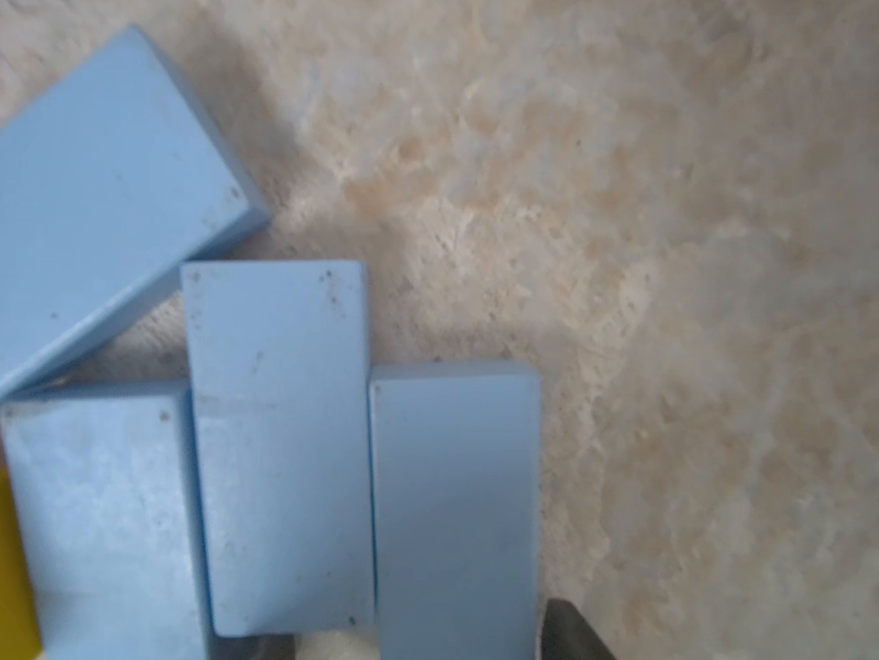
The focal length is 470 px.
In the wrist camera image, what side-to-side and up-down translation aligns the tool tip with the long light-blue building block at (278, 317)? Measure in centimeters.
left 2.3 cm, up 6.0 cm
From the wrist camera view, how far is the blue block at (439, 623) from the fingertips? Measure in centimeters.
1.5 cm
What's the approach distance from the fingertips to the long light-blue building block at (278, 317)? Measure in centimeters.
0.6 cm
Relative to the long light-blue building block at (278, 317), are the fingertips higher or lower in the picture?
lower
